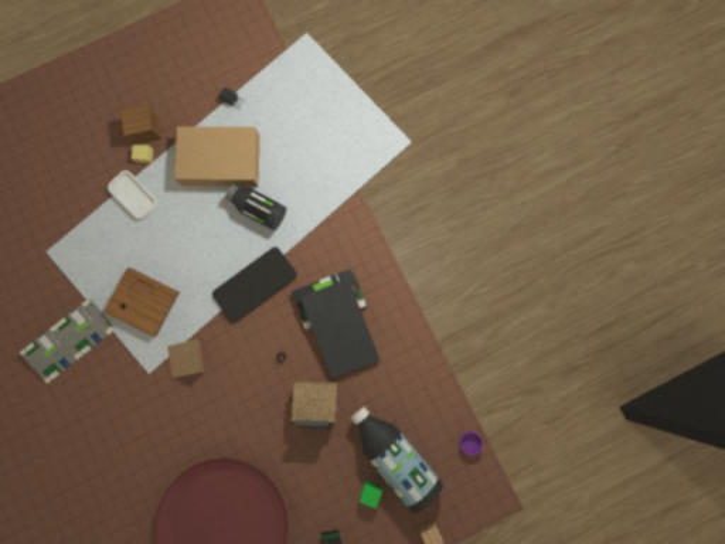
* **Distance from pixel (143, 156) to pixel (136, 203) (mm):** 87
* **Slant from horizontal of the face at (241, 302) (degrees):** 0
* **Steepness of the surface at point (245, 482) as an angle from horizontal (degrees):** 2
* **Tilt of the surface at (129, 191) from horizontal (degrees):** 1
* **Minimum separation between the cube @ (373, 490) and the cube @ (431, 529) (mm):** 85
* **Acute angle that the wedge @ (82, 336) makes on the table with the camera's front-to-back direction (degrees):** 51
